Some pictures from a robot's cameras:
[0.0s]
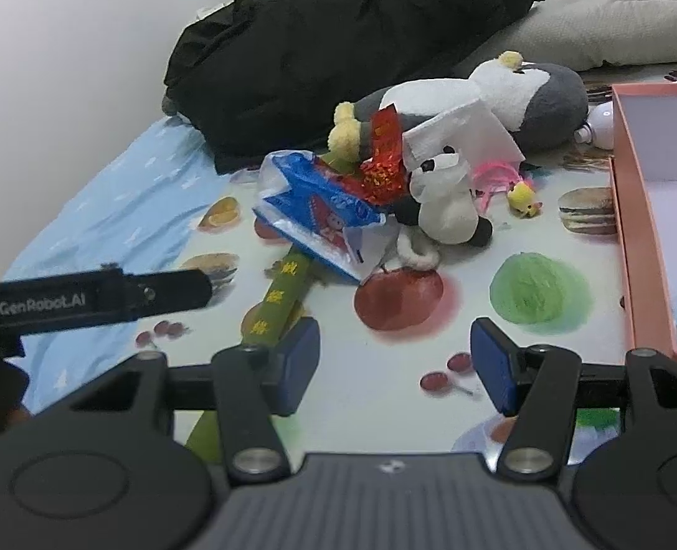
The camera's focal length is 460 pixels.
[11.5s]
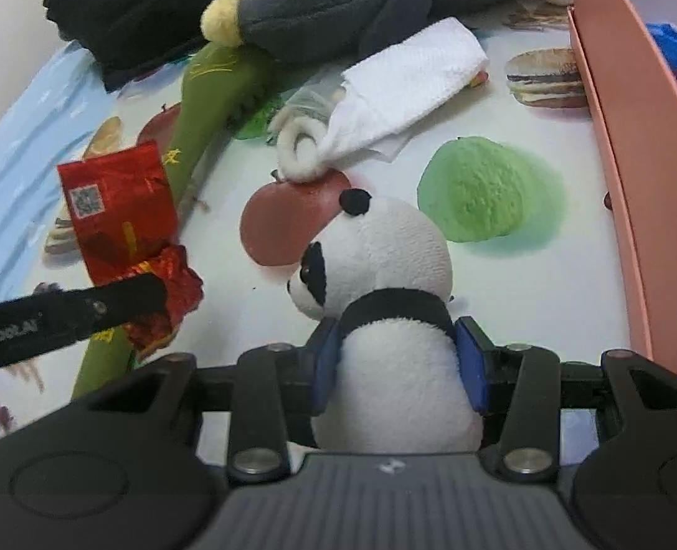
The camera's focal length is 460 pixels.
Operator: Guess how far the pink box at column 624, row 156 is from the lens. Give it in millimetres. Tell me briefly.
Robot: About 194 millimetres from the camera.
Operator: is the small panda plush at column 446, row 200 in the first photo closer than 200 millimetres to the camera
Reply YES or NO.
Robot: NO
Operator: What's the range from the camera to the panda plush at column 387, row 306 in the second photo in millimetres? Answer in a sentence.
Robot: The camera is 131 millimetres from the panda plush at column 387, row 306 in the second photo.
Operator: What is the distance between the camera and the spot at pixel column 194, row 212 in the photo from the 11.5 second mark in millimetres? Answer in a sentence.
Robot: It's about 350 millimetres away.
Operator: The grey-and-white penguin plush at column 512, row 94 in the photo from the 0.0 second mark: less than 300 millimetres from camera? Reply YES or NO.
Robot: NO
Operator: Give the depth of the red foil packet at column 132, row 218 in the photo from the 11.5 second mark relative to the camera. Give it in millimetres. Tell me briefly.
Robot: Looks like 206 millimetres.
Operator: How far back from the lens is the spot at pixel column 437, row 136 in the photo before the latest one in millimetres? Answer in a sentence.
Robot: It's 463 millimetres away.
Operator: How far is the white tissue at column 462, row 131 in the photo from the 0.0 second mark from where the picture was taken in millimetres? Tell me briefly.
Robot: About 461 millimetres from the camera.
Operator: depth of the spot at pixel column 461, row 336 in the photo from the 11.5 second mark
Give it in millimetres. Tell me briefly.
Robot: Close to 119 millimetres.
